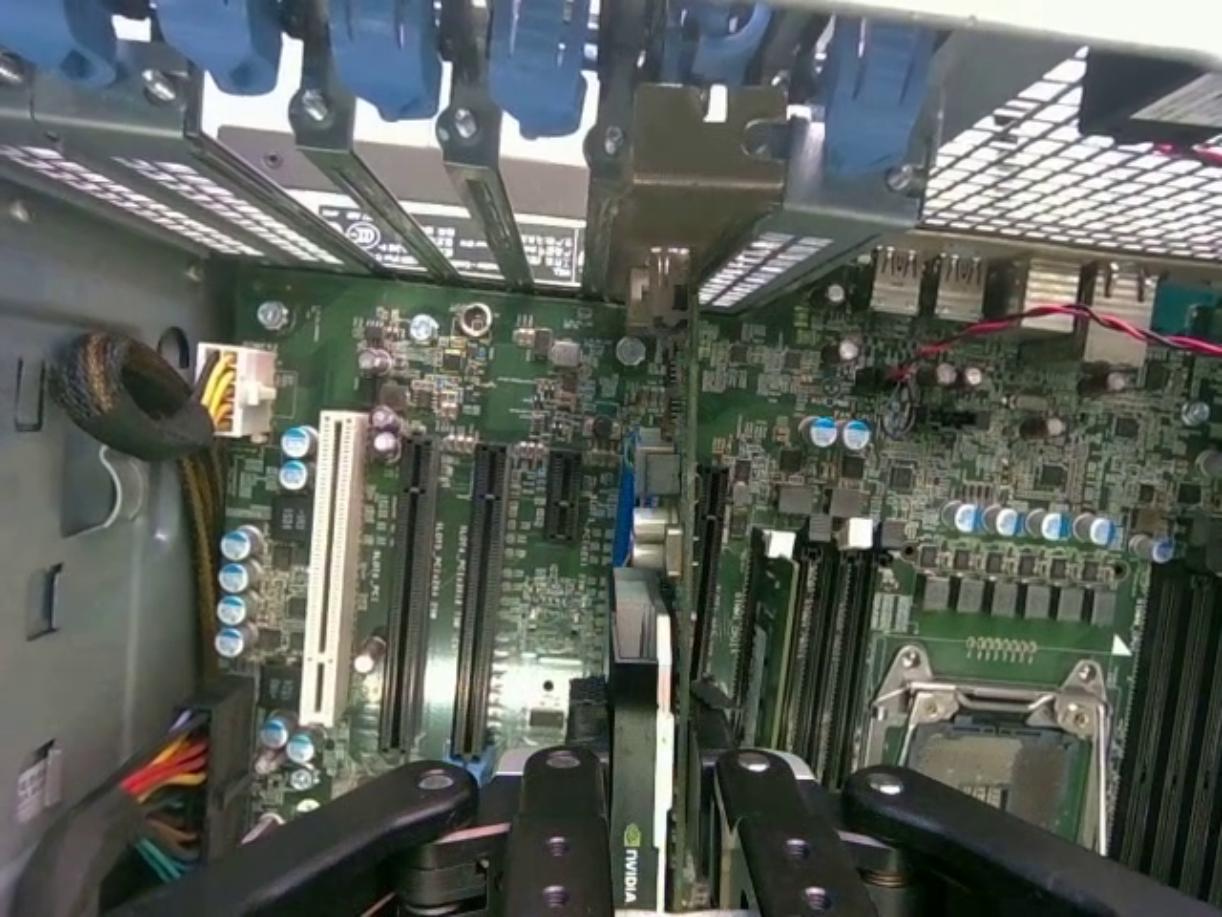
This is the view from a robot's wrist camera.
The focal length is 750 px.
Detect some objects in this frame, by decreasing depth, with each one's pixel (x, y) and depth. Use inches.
- black expansion slot: [1167, 816]; 9.1 in
- green motherboard: [942, 568]; 8.8 in
- black expansion slot: [825, 702]; 8.7 in
- black expansion slot: [713, 482]; 8.4 in
- black expansion slot: [564, 469]; 8.4 in
- black expansion slot: [491, 463]; 8.4 in
- blue silver capacitor: [856, 434]; 8.3 in
- black expansion slot: [419, 463]; 8.3 in
- blue silver capacitor: [230, 642]; 8.1 in
- blue silver capacitor: [241, 543]; 8.1 in
- blue silver capacitor: [293, 476]; 8.1 in
- blue silver capacitor: [298, 442]; 8.1 in
- white expansion slot: [342, 434]; 7.9 in
- black cable bundle: [117, 388]; 5.8 in
- blue plastic latch: [722, 56]; 3.7 in
- blue plastic latch: [877, 75]; 3.5 in
- blue plastic latch: [239, 42]; 3.5 in
- blue plastic latch: [384, 52]; 3.5 in
- blue plastic latch: [537, 46]; 3.5 in

